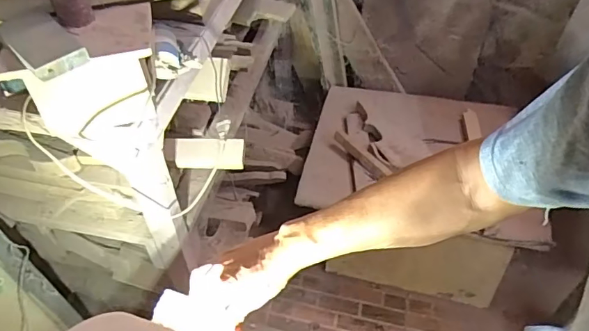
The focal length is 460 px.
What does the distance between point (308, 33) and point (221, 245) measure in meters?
0.851

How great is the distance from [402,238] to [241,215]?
29.15 inches

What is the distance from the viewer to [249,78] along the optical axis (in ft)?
4.304

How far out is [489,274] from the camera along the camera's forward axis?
1409mm

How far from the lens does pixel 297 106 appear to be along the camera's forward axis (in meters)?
1.708

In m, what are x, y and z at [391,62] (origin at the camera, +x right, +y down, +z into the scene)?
(0.342, -0.370, 1.641)

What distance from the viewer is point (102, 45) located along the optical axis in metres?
0.582

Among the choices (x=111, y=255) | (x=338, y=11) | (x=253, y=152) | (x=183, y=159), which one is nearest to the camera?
(x=183, y=159)

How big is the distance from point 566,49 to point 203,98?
1092 millimetres

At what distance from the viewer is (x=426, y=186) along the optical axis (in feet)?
1.536

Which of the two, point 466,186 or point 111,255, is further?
point 111,255

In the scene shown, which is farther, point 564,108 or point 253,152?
point 253,152

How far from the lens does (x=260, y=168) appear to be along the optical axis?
4.524 ft

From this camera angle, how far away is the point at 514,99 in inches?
66.54

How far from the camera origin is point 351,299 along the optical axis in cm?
143.0

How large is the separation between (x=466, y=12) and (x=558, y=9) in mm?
283

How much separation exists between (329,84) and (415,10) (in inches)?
15.19

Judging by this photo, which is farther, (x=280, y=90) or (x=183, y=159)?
(x=280, y=90)

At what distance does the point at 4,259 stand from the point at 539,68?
1.682 m

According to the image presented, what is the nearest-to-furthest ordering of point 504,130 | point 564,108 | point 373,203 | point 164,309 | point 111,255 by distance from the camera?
1. point 564,108
2. point 504,130
3. point 373,203
4. point 164,309
5. point 111,255

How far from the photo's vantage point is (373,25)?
1581mm

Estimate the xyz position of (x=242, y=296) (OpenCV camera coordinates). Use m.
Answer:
(-0.063, 0.154, 0.556)

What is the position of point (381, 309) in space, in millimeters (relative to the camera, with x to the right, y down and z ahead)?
(254, 421, 1409)
